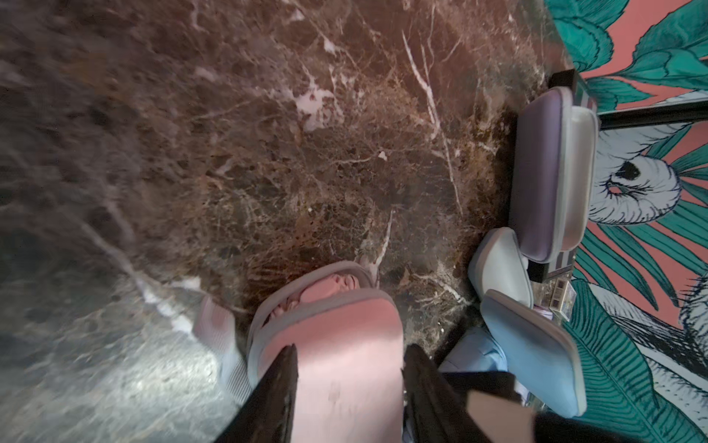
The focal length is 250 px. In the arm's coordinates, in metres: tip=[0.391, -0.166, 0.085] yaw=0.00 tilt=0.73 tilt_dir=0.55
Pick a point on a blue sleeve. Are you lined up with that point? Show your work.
Blue sleeve: pixel (531, 346)
Spot straight below the gripper: (318, 329)
Gap right in the picture ≈ 0.204 m
Gap up in the picture ≈ -0.074 m
Picture right, in the arm's axes = (cos(yaw), sin(yaw)) = (cos(0.00), sin(0.00)) = (1.000, 0.000)
Picture up, in the arm's axes = (-sin(yaw), cos(yaw)) = (0.000, 1.000)
Move = gap right × picture right + gap up × picture up = 0.204 × (1.000, 0.000) + (-0.074) × (0.000, 1.000) = (0.204, -0.074) m
Goal = tip + move = (0.391, -0.166) + (0.204, -0.074) = (0.595, -0.240) m
Length of the move = √(0.204² + (-0.074)²) = 0.217 m
Lined up (within 0.02 m)? 0.217 ≥ 0.02, so no
